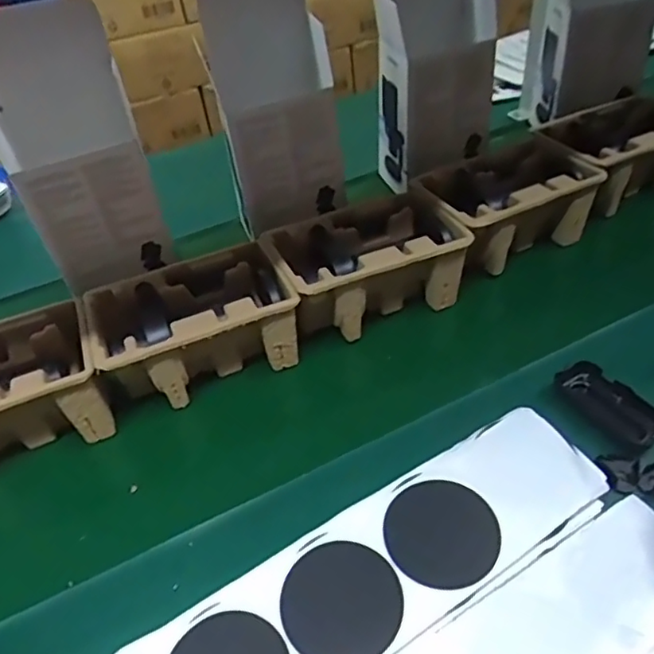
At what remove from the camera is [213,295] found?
0.721 metres

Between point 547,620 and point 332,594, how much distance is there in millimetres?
171

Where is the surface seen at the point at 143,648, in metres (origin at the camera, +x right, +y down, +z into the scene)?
(-0.143, 0.252, 0.456)

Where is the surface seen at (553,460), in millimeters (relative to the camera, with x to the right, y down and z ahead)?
(207, 122, 534)

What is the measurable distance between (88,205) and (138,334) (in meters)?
0.201

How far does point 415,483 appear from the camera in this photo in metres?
0.523

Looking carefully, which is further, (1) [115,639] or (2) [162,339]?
(2) [162,339]

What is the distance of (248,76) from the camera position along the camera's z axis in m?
0.989

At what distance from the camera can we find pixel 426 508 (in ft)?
1.659

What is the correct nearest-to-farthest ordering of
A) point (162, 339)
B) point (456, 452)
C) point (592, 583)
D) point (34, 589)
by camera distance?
point (592, 583), point (456, 452), point (162, 339), point (34, 589)

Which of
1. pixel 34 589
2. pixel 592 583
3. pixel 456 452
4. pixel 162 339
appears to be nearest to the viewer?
pixel 592 583

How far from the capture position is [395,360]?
0.757 meters

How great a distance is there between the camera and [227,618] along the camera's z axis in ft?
1.505

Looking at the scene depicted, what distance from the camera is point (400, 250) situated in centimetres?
69.4

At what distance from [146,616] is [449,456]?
0.301 meters

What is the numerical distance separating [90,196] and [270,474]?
0.429m

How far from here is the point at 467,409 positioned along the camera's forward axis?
62.3 centimetres

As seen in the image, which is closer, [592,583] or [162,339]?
[592,583]

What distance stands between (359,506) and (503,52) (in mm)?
1162

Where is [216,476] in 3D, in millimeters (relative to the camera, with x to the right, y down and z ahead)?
(-148, 201, 783)

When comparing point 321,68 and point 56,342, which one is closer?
point 56,342

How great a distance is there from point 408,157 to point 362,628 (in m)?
0.693

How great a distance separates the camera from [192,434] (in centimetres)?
75.5
